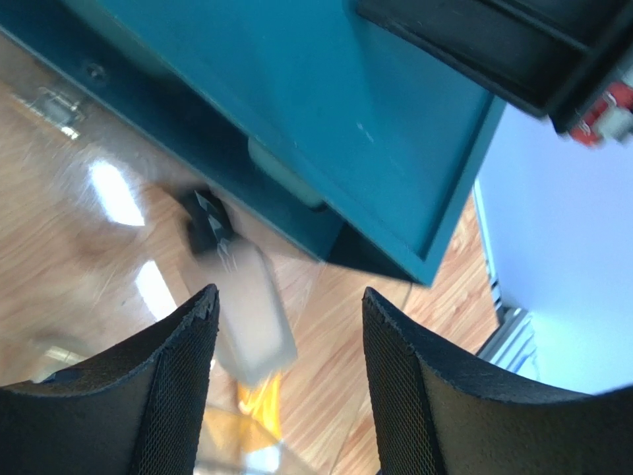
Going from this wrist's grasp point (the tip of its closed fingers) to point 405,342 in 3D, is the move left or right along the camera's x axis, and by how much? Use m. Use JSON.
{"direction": "right", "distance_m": 0.029}

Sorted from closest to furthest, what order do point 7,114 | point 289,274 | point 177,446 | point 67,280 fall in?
1. point 177,446
2. point 7,114
3. point 67,280
4. point 289,274

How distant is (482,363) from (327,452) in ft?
1.230

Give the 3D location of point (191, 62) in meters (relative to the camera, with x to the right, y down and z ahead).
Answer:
(-0.037, -0.052, 0.126)

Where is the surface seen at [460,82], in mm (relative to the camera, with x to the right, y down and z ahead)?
(71, -77, 217)

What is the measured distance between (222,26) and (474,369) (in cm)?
12.0

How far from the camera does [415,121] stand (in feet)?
0.650

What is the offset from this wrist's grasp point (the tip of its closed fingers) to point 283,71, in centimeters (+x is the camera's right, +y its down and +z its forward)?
(-0.2, -7.8, 0.0)

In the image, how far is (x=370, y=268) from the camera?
0.240 metres

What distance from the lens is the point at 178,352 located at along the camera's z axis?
93mm

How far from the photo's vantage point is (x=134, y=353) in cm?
8.5

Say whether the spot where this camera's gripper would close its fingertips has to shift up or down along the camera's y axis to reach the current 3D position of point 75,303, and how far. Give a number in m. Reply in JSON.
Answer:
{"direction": "down", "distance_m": 0.020}

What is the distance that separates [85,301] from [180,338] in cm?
19.6

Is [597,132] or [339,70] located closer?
[597,132]

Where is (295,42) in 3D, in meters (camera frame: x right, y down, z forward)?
(-0.008, -0.069, 0.151)

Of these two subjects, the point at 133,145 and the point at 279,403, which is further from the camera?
the point at 279,403

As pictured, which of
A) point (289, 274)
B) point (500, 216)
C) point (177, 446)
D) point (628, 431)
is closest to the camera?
point (628, 431)

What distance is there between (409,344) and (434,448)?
0.084 feet

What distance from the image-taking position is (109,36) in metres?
0.175

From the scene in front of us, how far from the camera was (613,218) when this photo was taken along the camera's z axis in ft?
1.678

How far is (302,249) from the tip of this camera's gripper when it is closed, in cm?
11.1

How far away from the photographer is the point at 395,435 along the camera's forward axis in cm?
9.9

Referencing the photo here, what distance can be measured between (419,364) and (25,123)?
246 mm

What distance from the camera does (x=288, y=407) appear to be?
0.375 metres

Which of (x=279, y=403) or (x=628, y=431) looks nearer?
(x=628, y=431)

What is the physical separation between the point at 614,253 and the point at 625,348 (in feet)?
0.511

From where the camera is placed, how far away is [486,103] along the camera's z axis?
23.1cm
